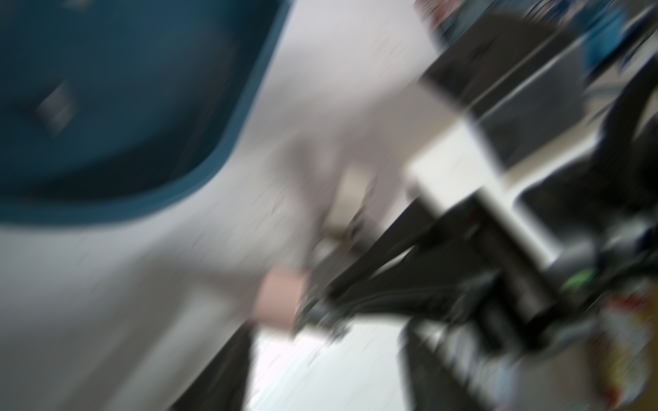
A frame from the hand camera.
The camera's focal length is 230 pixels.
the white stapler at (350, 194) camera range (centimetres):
12.7
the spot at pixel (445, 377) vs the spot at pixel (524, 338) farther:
spot at pixel (524, 338)
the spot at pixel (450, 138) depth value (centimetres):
6.0
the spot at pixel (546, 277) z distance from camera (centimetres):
9.4
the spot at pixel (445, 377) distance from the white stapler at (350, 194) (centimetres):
8.2
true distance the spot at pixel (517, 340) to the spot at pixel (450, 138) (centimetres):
9.6
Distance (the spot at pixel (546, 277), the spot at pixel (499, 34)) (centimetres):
8.9
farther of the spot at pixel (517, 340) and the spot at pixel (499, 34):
spot at pixel (517, 340)
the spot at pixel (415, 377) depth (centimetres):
8.2
